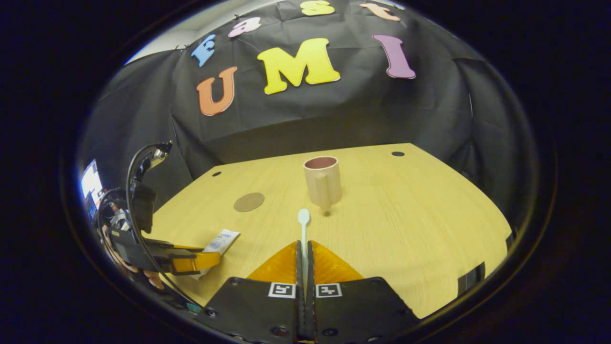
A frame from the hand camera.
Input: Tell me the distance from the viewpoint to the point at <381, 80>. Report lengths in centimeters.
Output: 46.8 cm
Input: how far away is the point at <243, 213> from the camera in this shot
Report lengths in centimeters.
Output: 36.4 cm
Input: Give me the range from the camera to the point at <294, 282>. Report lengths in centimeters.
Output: 7.4 cm
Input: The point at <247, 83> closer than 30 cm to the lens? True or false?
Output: false
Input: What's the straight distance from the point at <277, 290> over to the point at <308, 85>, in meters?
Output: 0.721 m
